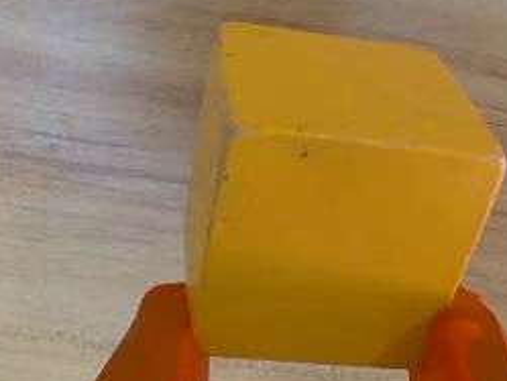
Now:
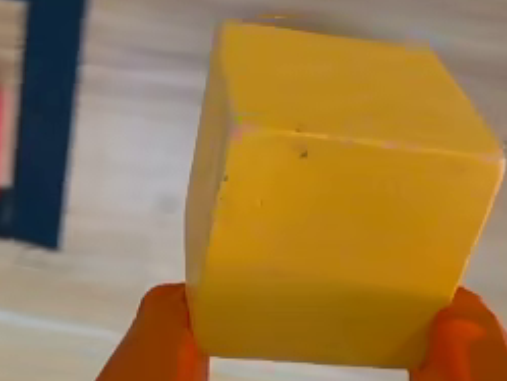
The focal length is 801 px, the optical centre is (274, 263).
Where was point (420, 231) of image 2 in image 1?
moved
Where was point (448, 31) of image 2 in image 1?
[102, 42]
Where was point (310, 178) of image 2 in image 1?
moved
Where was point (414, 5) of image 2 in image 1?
[49, 7]
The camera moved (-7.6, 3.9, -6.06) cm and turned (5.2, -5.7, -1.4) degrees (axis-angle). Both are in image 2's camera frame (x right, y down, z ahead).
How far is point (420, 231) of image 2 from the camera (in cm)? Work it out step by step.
Same point in image 1: it moved, so can't triangulate
Depth by eye ≈ 11.1 cm
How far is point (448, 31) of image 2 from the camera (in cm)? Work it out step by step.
Same point in image 1: (102, 42)
Lens distortion: small
With the camera's turn undone = (102, 42) rotated by (-5.2, 5.7, 1.4) degrees = (191, 118)
Shift in x = 191 - 448 = -257 px
Pixels from centre = 191 - 274 = -83 px
Depth = (focal length × move right - pixels from centre × move ahead) / shift = (801 × (-7.6) - (-83) × (-6.06)) / (-257) = (-6087.6 - 502.98) / (-257) = -6590.58 / (-257) = 25.6 cm
